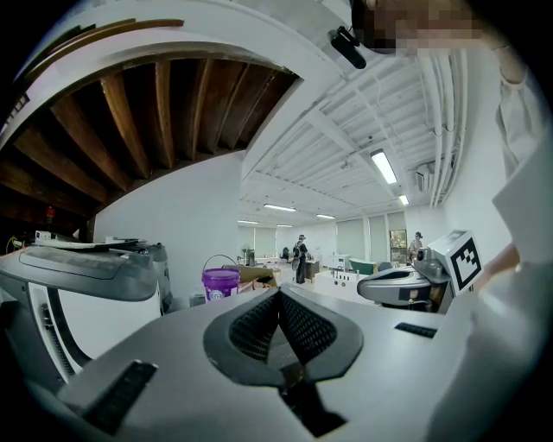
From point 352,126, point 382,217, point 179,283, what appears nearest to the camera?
point 179,283

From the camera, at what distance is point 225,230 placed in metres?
1.583

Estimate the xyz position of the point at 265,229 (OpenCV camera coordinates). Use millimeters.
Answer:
(-482, 336, 6010)

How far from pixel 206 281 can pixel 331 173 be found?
2.806m

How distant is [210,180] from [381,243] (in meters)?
5.906

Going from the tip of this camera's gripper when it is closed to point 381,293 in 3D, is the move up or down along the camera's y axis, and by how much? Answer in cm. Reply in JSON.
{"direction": "down", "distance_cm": 4.8}

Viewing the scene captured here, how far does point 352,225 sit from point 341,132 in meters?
4.708

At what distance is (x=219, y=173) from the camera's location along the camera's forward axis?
1.566 m

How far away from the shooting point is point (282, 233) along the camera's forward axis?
662.9cm

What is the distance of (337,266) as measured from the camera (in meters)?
5.134

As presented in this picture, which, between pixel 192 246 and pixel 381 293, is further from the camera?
pixel 192 246

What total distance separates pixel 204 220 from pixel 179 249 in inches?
17.01

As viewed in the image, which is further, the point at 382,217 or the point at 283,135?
the point at 382,217

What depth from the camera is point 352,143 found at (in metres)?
1.550

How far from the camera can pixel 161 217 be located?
44.51 inches

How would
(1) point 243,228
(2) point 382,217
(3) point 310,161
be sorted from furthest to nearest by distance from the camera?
(1) point 243,228 → (2) point 382,217 → (3) point 310,161

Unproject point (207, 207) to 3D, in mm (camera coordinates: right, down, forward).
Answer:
(-819, -173, 1457)

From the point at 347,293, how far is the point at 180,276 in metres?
3.058

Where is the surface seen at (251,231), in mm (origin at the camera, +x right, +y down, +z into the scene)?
(-1183, 464, 6068)

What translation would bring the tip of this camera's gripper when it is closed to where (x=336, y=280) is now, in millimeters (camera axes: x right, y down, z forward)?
(1416, 1321, 2655)

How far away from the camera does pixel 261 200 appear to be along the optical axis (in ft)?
13.731

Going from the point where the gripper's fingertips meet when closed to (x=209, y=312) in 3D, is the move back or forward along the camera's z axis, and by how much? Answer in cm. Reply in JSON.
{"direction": "back", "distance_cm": 4.6}

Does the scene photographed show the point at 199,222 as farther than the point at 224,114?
Yes

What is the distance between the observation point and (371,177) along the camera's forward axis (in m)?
2.437

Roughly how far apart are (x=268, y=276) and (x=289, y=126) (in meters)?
1.629

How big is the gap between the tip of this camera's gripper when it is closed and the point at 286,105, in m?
1.411

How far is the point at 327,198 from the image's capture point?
376.6 centimetres
